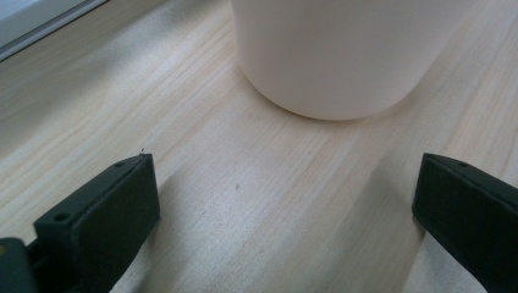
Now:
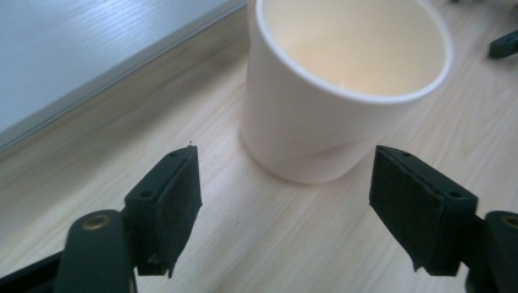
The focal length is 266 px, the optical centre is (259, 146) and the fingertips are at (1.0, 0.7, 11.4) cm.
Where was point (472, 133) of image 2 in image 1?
out of view
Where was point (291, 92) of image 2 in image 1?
out of view
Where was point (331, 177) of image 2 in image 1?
[382, 108]
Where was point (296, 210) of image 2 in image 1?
[328, 162]
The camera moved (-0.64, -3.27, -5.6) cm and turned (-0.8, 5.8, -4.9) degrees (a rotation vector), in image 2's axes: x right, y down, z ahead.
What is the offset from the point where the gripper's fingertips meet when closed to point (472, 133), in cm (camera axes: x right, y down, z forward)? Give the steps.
Match in image 1: out of view, so can't triangulate
Depth: about 20.9 cm
Right of the camera: about 16.9 cm
Down from the camera: about -1.0 cm
Offset = (right, down, depth) - fingertips = (16.9, -1.0, 20.9) - (1.0, 0.7, 11.4) = (15.9, -1.7, 9.5) cm
Is that point where the fingertips would close? no
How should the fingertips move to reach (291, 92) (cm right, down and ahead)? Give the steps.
Match in image 1: out of view, so can't triangulate
Depth: about 10.3 cm
Right of the camera = (x - centre x) * depth / focal length = (291 - 259) * 10.3 / 266 = 1.2 cm
Down from the camera = (y - centre y) * depth / focal length = (92 - 146) * 10.3 / 266 = -2.1 cm
Offset = (right, down, depth) - fingertips = (1.2, -2.1, 10.3) - (1.0, 0.7, 11.4) = (0.2, -2.8, -1.1) cm
Is that point where the fingertips would close? no
